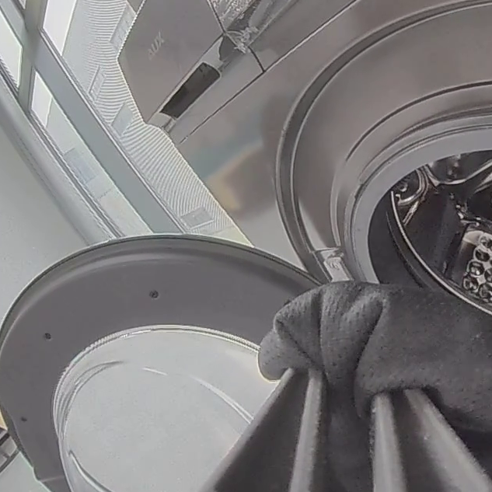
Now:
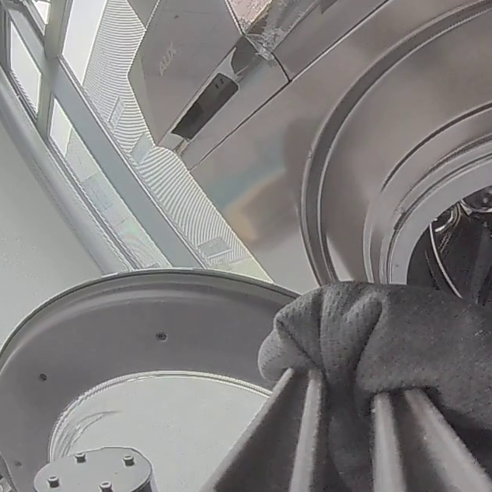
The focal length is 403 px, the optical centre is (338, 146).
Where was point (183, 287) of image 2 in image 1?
[173, 250]
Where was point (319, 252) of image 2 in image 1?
[293, 217]
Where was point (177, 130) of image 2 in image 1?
[165, 110]
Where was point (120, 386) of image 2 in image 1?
[118, 341]
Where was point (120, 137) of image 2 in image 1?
[101, 107]
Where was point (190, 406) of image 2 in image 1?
[180, 357]
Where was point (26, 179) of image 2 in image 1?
[8, 154]
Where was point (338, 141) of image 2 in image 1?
[306, 122]
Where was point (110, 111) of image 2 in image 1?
[93, 84]
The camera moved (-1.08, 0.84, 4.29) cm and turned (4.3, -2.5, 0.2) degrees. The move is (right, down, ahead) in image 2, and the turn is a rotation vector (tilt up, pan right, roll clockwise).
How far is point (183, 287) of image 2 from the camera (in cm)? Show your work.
In image 1: (173, 250)
Lens distortion: too large to triangulate
Estimated depth ≈ 31.5 cm
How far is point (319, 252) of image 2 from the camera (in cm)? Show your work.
In image 1: (293, 217)
Lens distortion: small
With the camera's turn undone = (293, 217) rotated by (-4.3, 2.5, -0.2) degrees = (310, 248)
Parallax in x = 310 − 319 = -9 px, too small to triangulate
Estimated depth ≈ 34.7 cm
